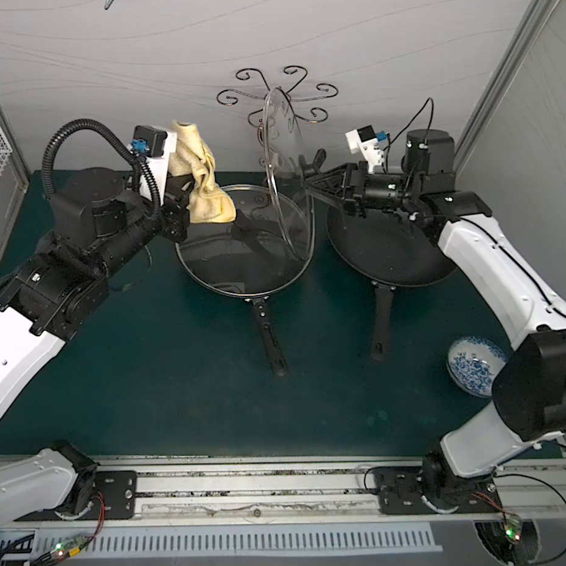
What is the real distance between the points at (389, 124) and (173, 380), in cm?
62.0
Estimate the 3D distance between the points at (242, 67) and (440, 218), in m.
0.594
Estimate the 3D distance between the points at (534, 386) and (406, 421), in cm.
43.5
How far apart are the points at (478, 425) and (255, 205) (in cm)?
66.8
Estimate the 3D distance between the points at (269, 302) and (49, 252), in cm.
52.9
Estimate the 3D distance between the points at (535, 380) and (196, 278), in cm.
60.7
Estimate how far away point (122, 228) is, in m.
0.481
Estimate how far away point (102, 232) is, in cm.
46.2
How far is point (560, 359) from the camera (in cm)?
44.0
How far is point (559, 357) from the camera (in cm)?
43.9
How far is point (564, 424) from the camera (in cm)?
46.3
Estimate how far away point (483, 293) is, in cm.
54.4
